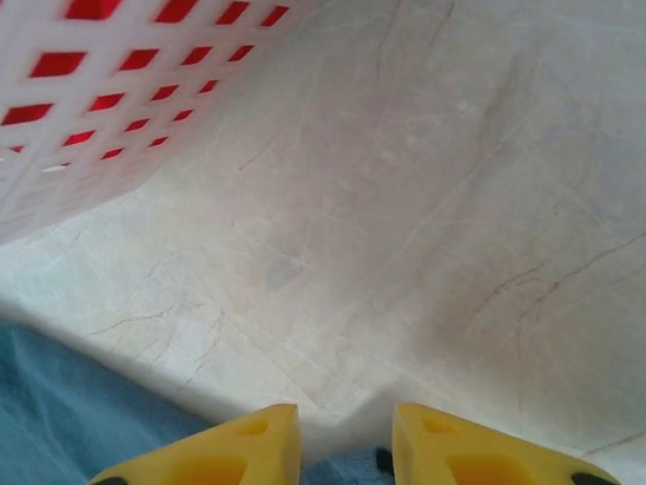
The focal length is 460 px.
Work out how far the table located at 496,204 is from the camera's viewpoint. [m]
about 0.092 m
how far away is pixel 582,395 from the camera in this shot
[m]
about 0.088 m
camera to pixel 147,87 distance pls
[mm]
about 83 mm
